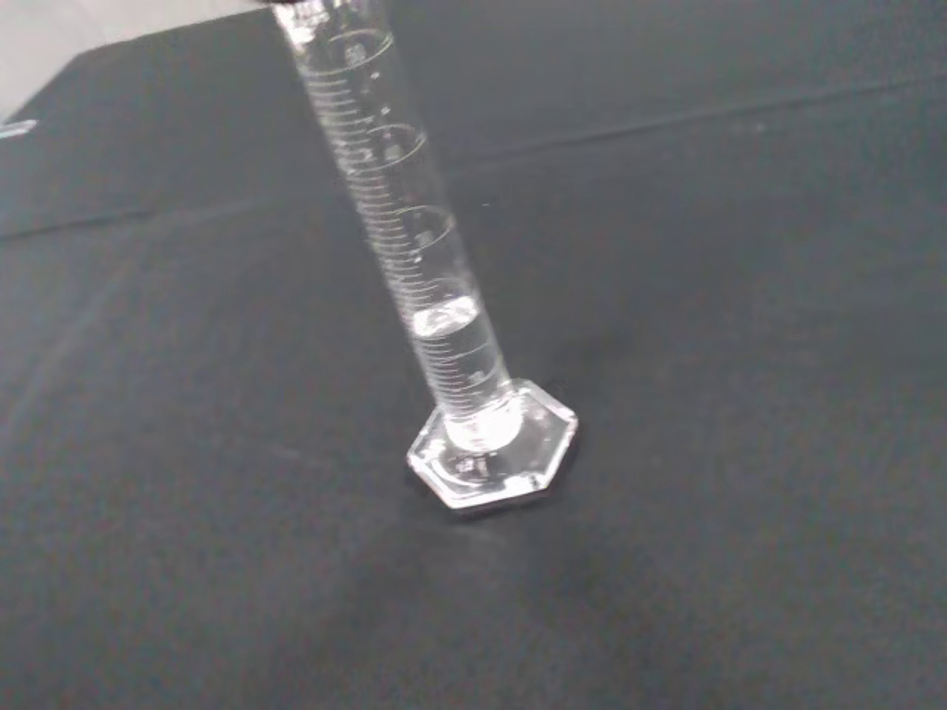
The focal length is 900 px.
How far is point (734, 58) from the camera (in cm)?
51.1
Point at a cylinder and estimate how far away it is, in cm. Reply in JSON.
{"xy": [341, 40], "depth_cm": 22.3}
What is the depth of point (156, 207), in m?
0.560
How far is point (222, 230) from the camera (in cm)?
51.5
